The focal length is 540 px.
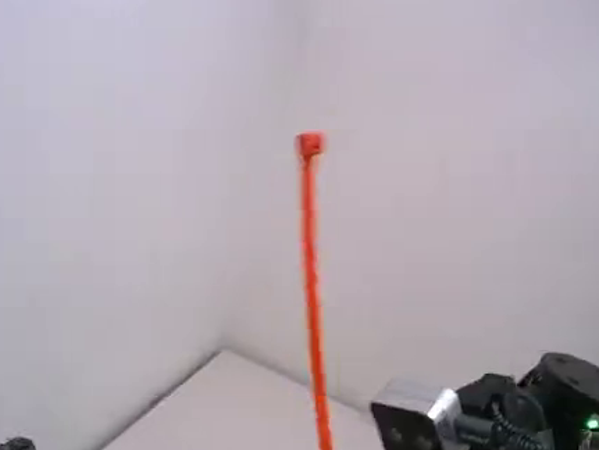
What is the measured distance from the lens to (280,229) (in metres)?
1.025

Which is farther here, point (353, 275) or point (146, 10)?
point (353, 275)

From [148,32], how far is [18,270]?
0.270 meters

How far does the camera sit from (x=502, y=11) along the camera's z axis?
845 millimetres

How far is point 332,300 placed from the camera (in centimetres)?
101.4

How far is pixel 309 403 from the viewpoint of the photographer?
0.997 metres

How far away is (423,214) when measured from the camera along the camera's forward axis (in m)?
0.932

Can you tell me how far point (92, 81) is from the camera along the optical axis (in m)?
0.517

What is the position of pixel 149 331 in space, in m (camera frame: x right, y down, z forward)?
(-0.216, 0.154, 0.773)

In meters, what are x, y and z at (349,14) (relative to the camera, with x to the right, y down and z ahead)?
(0.083, -0.347, 0.924)

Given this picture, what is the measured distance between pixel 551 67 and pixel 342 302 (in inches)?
20.36

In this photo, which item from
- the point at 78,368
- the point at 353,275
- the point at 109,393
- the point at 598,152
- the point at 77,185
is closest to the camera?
the point at 77,185

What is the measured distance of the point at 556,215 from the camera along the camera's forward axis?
0.860 m

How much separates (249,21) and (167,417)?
0.602 m

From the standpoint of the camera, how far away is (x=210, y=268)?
0.905 meters

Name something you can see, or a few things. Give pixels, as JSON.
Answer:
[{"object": "cable tie", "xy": [316, 346]}]

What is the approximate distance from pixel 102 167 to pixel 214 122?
0.223 meters
